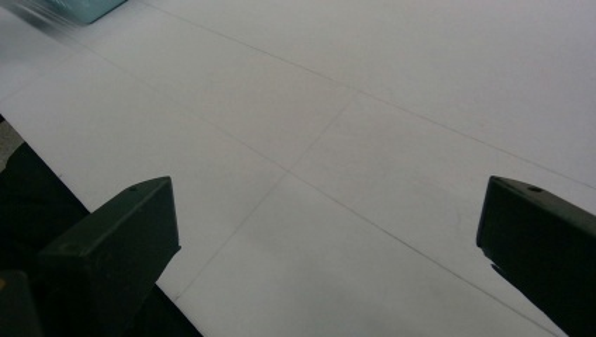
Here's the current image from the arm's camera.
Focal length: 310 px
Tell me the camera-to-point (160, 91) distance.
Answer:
28.4 centimeters.
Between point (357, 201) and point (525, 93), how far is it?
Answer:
15.2 centimeters.
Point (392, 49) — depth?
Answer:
27.0 centimeters.
